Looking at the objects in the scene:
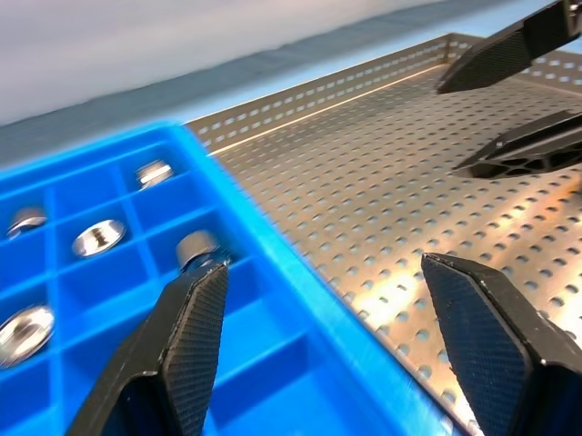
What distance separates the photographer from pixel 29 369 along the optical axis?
0.517ft

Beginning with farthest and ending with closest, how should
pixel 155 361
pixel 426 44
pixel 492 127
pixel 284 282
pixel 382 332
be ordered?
pixel 426 44
pixel 492 127
pixel 382 332
pixel 284 282
pixel 155 361

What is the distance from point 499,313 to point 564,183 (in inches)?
11.49

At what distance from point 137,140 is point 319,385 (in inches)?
9.11

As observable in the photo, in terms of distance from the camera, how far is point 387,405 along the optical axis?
117 millimetres

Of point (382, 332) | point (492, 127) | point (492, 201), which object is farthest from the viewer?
point (492, 127)

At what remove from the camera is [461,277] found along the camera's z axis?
83mm

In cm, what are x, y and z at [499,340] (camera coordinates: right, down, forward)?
(4.0, 2.3, 6.8)

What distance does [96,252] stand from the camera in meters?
0.230

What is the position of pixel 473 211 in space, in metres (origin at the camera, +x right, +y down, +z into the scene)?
(0.142, -0.008, 0.279)

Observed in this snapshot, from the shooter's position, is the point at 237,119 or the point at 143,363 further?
the point at 237,119

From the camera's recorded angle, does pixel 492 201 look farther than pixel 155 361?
Yes

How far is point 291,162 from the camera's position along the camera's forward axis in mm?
366

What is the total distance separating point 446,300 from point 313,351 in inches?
3.49

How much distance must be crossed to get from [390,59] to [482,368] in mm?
479

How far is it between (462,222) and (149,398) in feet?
0.867

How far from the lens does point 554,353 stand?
6.0cm

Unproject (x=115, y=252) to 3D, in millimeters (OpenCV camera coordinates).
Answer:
(-105, 19, 213)

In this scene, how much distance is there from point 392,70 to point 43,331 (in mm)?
478

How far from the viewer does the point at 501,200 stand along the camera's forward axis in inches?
11.29

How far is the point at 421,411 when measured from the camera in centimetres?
11.6

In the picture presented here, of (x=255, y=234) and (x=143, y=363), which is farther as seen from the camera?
(x=255, y=234)

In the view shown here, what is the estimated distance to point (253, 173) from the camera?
35.4 cm
